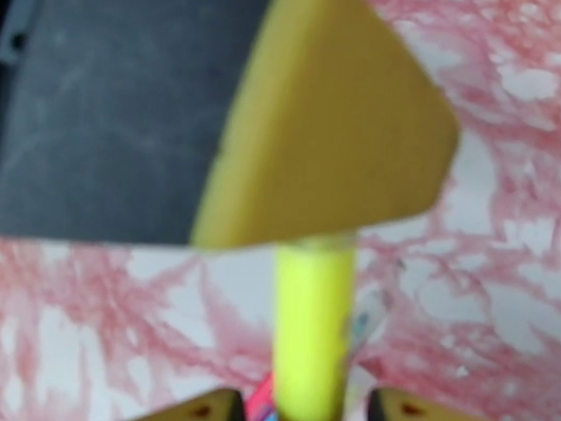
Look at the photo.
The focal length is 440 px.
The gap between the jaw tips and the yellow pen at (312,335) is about 3 centimetres.
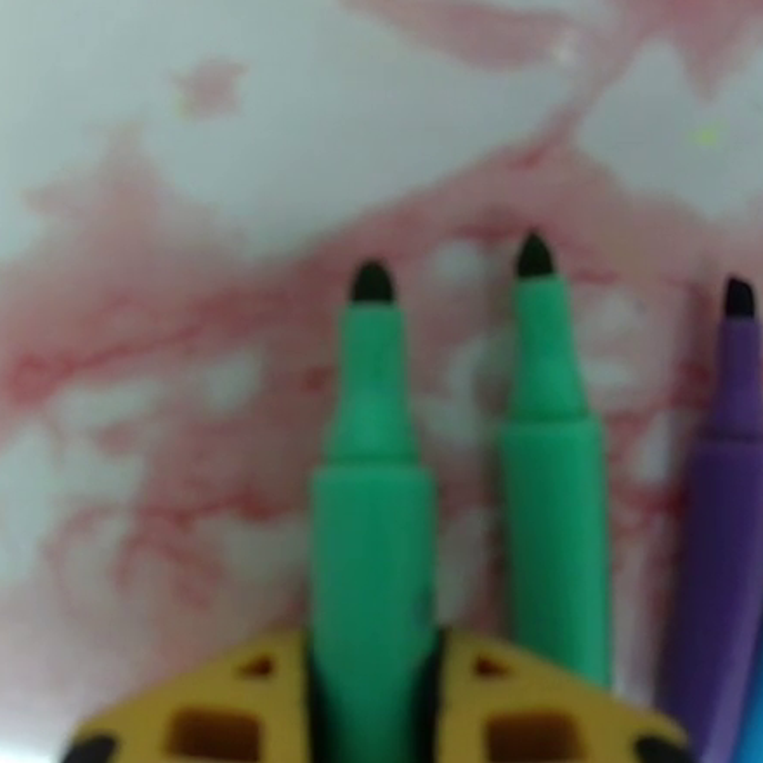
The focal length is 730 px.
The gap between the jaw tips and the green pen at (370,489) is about 3 centimetres.
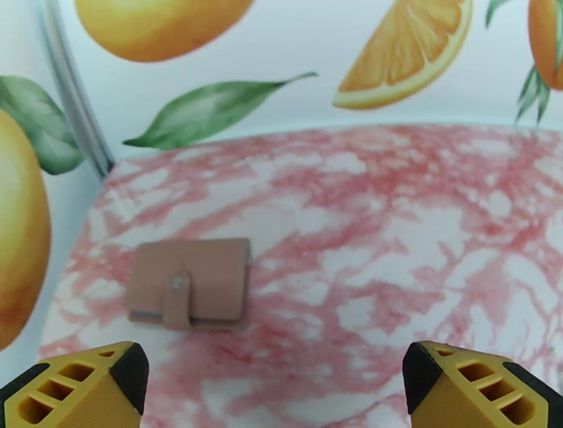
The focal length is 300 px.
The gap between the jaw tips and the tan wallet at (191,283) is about 15 centimetres.
